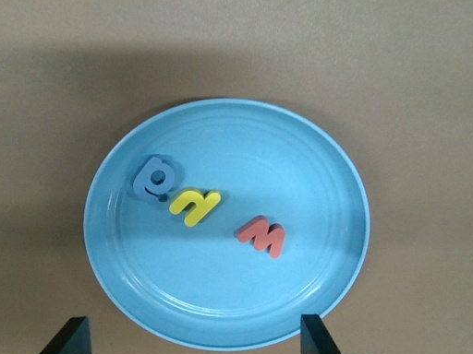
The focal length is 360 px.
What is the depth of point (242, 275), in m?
0.280
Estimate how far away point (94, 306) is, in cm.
29.7
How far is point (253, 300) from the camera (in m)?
0.287
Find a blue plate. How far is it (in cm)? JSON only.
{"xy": [196, 286], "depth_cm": 28.3}
